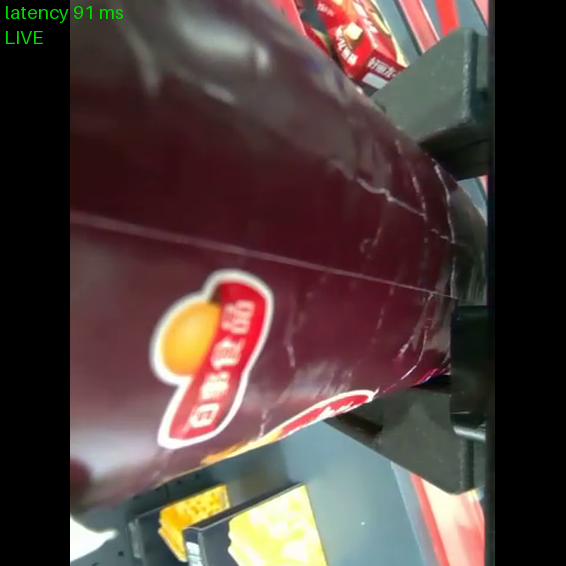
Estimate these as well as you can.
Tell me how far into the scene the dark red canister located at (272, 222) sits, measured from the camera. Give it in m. 0.039
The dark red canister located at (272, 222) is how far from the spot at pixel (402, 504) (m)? 0.280
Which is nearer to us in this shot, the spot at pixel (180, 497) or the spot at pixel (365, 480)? spot at pixel (365, 480)
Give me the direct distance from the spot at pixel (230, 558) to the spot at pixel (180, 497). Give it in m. 0.166
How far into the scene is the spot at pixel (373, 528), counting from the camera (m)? 0.269
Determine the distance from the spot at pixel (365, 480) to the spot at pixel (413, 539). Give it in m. 0.049
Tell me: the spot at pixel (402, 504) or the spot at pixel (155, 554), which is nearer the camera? spot at pixel (402, 504)
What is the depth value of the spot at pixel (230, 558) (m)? 0.258
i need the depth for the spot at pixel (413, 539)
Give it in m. 0.245
